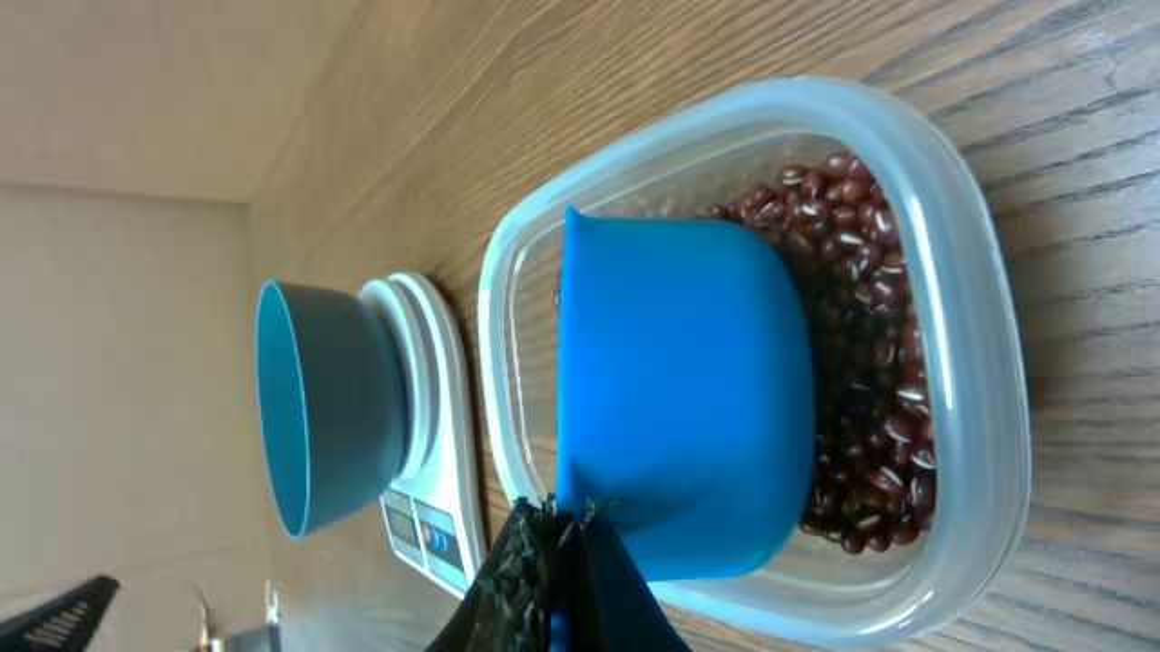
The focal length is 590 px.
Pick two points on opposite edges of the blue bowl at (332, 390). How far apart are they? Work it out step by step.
Physical span ≈ 14.0 cm
Edges: (318, 288), (346, 514)
Span in the image = √((346 - 318)² + (514 - 288)²) = 228 px
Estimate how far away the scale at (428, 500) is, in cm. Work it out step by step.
Physical span ≈ 21.7 cm
Edges: (405, 271), (438, 583)
Span in the image = √((438 - 405)² + (583 - 271)²) = 314 px
Distance from the camera = focal length × physical span / span in the image = 590 × 21.7 / 314 = 40.8 cm
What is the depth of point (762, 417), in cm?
11.0
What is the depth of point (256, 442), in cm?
108.5
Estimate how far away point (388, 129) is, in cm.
48.6
